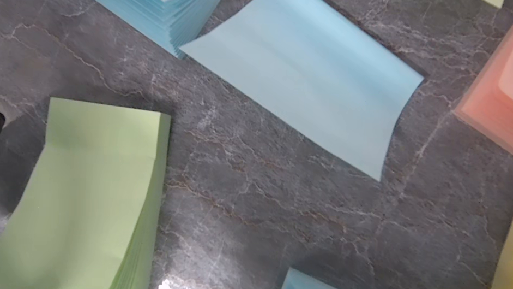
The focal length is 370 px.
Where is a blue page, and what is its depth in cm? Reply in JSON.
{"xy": [288, 51], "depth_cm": 15.5}
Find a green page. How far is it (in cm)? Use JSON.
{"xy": [59, 256], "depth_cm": 15.2}
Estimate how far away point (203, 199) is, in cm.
16.4
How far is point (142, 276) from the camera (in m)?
0.158
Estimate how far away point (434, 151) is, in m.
0.153
